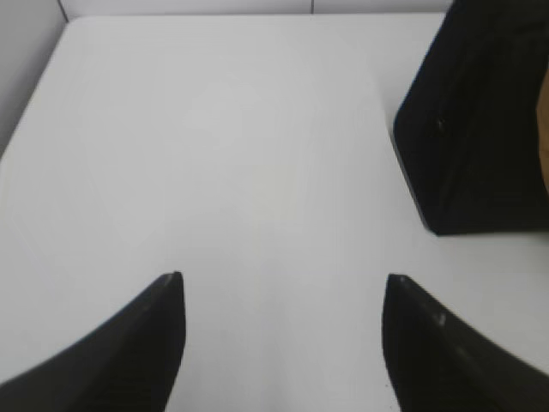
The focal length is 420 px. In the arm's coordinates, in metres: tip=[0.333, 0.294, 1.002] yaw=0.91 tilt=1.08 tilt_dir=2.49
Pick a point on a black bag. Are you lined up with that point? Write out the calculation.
Black bag: pixel (481, 111)
Spot straight below the gripper: below the picture
Error right in the picture ~ 0.152 m
Error up in the picture ~ 0.202 m
Picture right, in the arm's axes = (cos(yaw), sin(yaw)) = (cos(0.91), sin(0.91)) = (0.614, 0.790)
Picture up, in the arm's axes = (-sin(yaw), cos(yaw)) = (-0.790, 0.614)
Move = error right * picture right + error up * picture up = 0.152 * (0.614, 0.790) + 0.202 * (-0.790, 0.614) = (-0.066, 0.244) m
Goal = tip + move = (0.333, 0.294) + (-0.066, 0.244) = (0.267, 0.538) m
Distance to move = sqrt((-0.066)**2 + 0.244**2) = 0.253 m
Lined up (within 0.02 m)? 0.253 >= 0.02, so no
